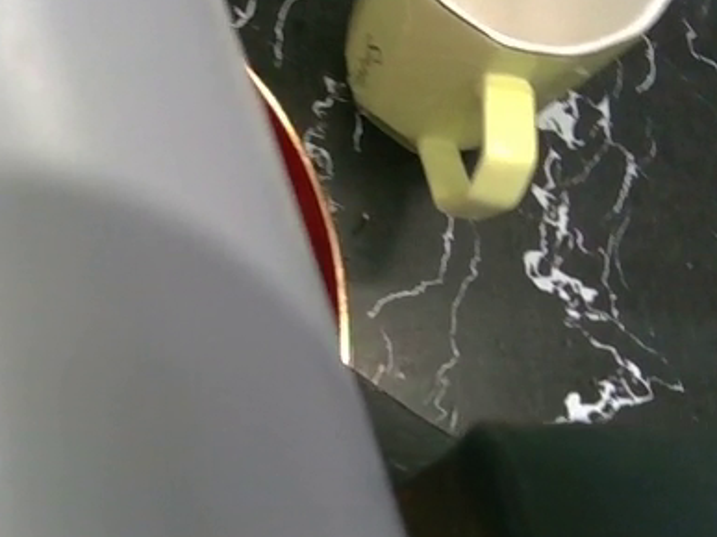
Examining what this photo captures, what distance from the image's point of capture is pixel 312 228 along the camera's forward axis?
30.1 centimetres

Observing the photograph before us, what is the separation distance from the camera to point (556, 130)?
0.355 metres

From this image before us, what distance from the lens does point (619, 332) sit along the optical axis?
0.341 meters

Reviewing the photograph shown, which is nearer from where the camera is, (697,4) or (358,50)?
(358,50)

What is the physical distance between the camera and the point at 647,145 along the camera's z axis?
363 mm

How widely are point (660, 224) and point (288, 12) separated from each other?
0.583ft

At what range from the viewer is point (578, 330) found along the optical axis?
0.337 meters

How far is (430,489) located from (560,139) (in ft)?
1.087

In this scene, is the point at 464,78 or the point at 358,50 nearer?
the point at 464,78

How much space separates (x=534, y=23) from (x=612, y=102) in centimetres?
9.0

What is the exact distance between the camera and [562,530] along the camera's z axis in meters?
0.034

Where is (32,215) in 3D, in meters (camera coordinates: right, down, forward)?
(-0.026, -0.004, 0.060)

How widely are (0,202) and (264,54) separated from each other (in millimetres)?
286

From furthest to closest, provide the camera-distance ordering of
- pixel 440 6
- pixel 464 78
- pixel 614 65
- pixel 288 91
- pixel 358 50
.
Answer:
pixel 614 65 → pixel 288 91 → pixel 358 50 → pixel 464 78 → pixel 440 6

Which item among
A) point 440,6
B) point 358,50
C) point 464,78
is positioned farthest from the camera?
point 358,50

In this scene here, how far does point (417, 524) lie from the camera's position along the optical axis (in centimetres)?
4.1

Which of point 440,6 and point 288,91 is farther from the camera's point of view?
point 288,91

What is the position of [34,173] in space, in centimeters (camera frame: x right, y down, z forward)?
(-2.6, -0.8, 6.1)

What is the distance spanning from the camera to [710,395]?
34.3cm

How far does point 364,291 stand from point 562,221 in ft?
0.291

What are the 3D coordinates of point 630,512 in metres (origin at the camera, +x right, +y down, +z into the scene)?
(0.011, 0.010, 0.035)

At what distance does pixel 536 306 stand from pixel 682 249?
6.9 cm

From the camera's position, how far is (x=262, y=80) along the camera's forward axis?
0.330 meters
